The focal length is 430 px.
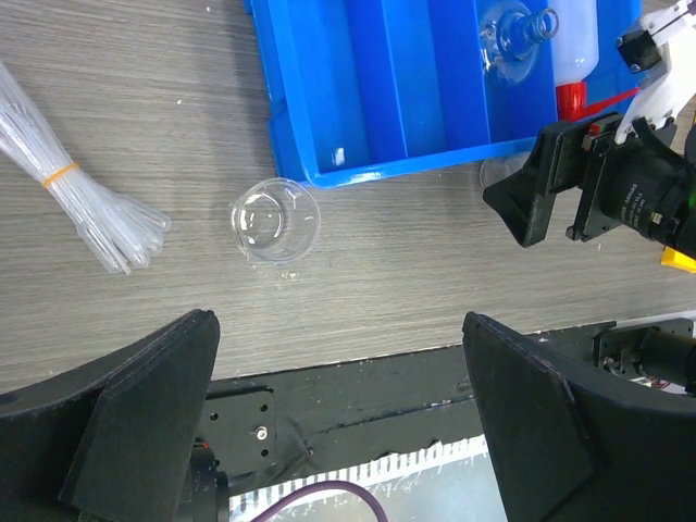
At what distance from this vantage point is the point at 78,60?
283mm

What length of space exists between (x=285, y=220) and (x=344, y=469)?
0.241 metres

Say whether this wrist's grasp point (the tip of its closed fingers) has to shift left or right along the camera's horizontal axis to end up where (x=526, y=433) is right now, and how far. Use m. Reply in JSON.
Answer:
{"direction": "right", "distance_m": 0.045}

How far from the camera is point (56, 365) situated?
0.975 ft

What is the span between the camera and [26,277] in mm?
284

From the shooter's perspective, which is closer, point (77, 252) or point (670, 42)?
point (670, 42)

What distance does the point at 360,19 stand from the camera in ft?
1.121

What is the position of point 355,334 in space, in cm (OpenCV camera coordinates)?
(0.5, 6.5, 39.3)

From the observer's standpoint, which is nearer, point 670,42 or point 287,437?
point 670,42

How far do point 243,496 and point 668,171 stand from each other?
1.326 feet

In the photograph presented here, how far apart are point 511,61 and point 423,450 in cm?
37.8

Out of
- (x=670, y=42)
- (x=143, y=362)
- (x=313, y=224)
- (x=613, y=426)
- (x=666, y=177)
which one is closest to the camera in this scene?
(x=613, y=426)

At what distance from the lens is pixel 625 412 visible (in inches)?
2.52

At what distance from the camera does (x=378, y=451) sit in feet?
1.365

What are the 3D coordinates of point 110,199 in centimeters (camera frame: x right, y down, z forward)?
(-15.8, -4.2, 28.1)

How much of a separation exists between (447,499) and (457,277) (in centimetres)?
24.3

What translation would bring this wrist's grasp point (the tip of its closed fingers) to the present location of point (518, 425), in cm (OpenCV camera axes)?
(4.4, 2.1, -4.6)

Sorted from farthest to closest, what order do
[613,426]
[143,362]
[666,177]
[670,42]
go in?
[666,177], [670,42], [143,362], [613,426]

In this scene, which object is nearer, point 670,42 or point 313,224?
point 670,42

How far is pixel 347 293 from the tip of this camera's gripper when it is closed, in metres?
0.236

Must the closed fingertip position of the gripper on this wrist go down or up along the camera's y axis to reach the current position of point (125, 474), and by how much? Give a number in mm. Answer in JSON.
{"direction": "down", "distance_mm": 25}

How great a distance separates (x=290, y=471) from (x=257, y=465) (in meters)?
0.033

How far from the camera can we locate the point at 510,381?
0.354 feet

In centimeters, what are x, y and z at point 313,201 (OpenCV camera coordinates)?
(-3.0, -5.2, 36.2)

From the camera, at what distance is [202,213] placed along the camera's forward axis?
1.072 ft

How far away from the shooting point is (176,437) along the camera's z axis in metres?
0.112

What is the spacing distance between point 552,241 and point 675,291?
26.3cm
